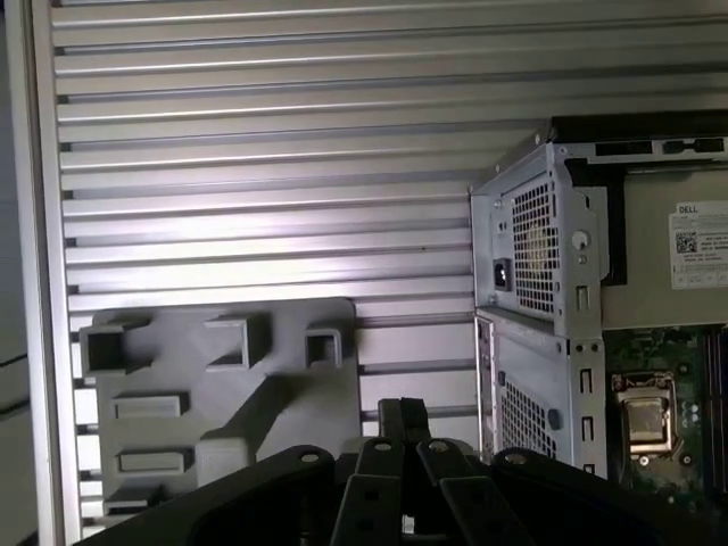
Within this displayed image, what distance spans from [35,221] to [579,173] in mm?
413

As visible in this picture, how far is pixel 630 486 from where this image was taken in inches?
14.38

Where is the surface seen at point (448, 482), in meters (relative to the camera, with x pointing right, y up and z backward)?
(0.017, -0.043, -0.093)

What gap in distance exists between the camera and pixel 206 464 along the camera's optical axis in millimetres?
232

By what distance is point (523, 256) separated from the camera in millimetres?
289

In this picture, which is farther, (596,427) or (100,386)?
(100,386)

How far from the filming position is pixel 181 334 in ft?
1.210

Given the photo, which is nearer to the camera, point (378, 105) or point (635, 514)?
point (635, 514)

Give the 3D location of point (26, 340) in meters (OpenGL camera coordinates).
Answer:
(-0.294, -0.055, -0.386)

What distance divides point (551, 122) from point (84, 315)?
1.245ft

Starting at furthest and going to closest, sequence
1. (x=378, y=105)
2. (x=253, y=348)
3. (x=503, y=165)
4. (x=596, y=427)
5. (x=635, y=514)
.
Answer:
(x=378, y=105) → (x=253, y=348) → (x=503, y=165) → (x=596, y=427) → (x=635, y=514)

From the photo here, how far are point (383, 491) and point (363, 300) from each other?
0.285 metres

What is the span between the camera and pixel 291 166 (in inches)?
14.62

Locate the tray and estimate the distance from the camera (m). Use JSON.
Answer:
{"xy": [217, 388], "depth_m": 0.369}

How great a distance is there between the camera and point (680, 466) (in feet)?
1.199

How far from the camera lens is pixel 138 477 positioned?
36.8 centimetres

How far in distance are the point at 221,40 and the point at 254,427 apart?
1.008 feet

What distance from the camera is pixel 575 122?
203mm
